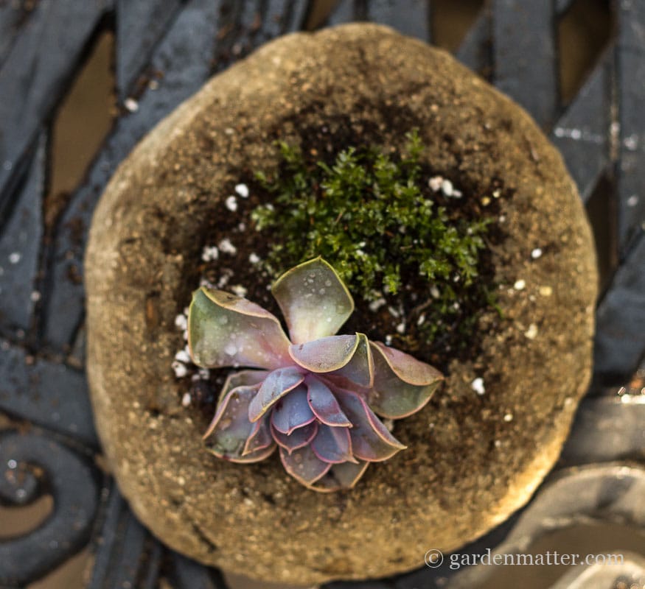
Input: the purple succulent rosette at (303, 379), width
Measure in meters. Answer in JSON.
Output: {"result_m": 0.088}
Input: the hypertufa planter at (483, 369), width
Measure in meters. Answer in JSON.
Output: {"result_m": 0.202}
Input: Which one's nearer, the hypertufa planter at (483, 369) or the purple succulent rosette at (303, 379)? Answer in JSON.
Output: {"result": "purple succulent rosette"}
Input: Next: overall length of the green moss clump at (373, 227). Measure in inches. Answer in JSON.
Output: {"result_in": 3.5}
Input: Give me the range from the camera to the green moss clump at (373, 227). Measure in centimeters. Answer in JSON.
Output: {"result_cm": 31.4}
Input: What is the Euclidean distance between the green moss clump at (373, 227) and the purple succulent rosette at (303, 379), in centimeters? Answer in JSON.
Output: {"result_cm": 6.6}
